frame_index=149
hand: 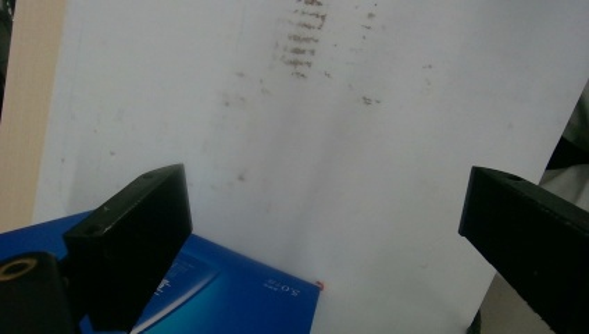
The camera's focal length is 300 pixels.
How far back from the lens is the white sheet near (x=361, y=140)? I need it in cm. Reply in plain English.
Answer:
Maybe 28.2 centimetres.
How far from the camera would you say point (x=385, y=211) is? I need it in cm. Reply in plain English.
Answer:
Close to 28.6 centimetres.
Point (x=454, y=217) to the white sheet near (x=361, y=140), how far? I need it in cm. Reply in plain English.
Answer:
Close to 11.1 centimetres.
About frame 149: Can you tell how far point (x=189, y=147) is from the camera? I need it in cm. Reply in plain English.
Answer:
Approximately 31.7 centimetres.
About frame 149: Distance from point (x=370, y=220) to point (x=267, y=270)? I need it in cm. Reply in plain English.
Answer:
My estimate is 11.4 centimetres.
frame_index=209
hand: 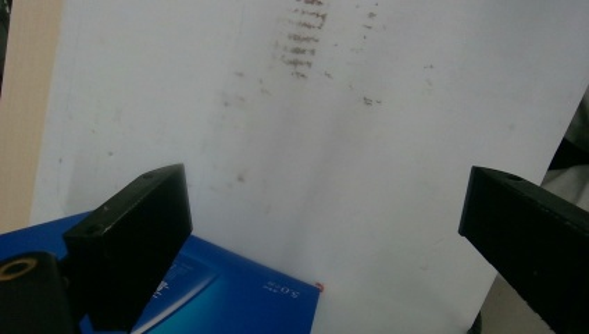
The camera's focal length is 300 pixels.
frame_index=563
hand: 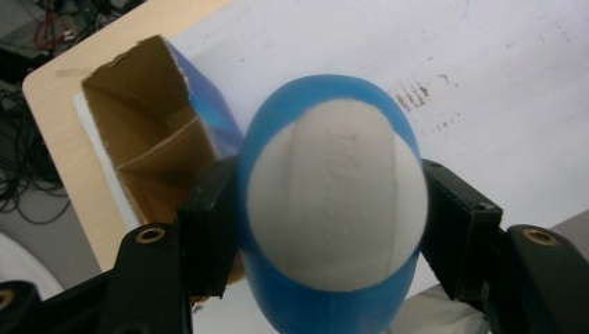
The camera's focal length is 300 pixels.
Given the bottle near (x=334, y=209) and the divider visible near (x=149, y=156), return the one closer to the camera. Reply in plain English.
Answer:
Should be the bottle.
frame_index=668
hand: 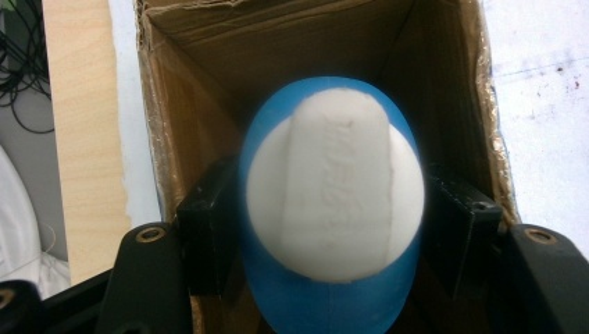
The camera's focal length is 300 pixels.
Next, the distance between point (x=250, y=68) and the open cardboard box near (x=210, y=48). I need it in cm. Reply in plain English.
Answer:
It comes to 2.6 centimetres.
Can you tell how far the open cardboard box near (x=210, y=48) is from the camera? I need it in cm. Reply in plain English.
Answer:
Estimated at 11.3 centimetres.
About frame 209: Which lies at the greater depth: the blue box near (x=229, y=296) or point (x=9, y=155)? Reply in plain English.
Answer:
Point (x=9, y=155), it's more distant.
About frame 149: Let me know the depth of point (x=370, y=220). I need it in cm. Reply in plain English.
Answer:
Close to 28.9 centimetres.
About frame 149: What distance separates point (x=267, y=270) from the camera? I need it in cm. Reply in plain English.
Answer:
30.4 centimetres, roughly.
